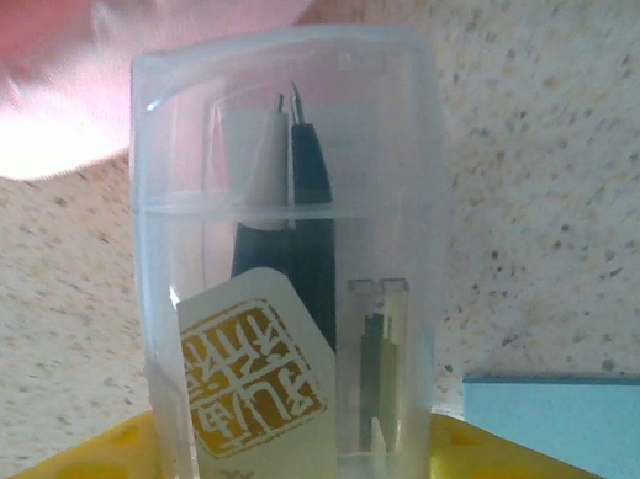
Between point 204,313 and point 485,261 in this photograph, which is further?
point 485,261

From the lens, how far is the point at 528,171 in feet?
0.483

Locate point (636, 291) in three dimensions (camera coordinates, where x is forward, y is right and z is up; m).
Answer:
(0.144, 0.092, -0.015)

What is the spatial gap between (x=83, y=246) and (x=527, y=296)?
0.538 feet

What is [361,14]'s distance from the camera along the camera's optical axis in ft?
0.501

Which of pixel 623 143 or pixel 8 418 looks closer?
pixel 623 143

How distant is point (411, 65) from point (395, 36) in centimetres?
1.0

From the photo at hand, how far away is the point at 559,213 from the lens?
147 mm

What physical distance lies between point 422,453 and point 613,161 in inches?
4.35

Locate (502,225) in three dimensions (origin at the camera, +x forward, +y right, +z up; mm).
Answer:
(151, 56, 4)

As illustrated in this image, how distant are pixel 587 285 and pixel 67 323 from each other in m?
0.194

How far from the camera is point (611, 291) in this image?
0.146 meters

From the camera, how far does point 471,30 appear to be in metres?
0.146

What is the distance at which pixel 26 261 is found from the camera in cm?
19.7

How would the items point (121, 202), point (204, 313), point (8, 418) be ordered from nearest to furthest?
point (204, 313) < point (121, 202) < point (8, 418)

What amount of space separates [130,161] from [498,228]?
0.130m

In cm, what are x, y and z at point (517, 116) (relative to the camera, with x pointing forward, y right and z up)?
(14.6, 5.8, 3.6)

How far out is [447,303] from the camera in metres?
0.158

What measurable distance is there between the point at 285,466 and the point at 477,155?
114 millimetres

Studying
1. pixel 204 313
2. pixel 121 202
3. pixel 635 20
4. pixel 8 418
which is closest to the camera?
pixel 204 313

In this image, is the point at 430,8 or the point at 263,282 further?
the point at 430,8

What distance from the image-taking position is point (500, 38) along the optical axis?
145mm

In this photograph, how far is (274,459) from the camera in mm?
66
